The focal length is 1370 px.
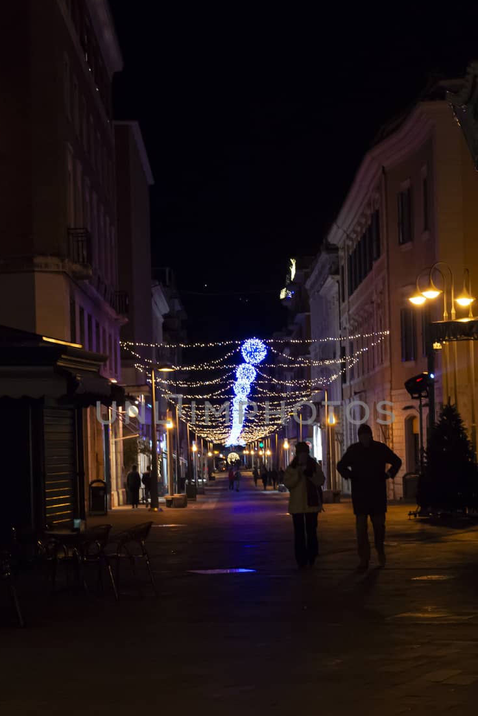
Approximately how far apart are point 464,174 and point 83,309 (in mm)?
11920

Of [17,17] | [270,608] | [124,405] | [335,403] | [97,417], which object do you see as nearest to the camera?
[270,608]

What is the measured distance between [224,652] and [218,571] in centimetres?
811

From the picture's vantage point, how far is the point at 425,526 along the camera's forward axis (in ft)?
91.6

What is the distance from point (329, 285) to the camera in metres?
71.2

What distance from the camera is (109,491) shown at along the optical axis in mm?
47124

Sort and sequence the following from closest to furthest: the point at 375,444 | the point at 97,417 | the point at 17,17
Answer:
1. the point at 375,444
2. the point at 17,17
3. the point at 97,417

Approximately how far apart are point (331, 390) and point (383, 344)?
74.4 feet

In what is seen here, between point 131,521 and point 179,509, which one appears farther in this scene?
point 179,509

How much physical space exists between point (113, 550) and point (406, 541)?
5066 mm

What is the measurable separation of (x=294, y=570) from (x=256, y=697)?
9782mm

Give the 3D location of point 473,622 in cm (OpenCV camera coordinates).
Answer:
(210, 236, 1216)

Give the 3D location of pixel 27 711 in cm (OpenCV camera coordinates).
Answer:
(-129, 216, 828)

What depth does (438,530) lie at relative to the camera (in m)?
26.4

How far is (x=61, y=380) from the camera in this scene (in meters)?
19.8

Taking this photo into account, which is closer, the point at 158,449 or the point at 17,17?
the point at 17,17

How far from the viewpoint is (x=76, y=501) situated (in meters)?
23.3

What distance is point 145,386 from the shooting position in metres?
55.7

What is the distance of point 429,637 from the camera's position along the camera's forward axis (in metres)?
11.2

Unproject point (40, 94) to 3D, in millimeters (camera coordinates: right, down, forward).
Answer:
(-5187, -6885, 36050)

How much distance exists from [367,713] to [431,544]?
15.0 metres

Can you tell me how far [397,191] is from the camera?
45.8m
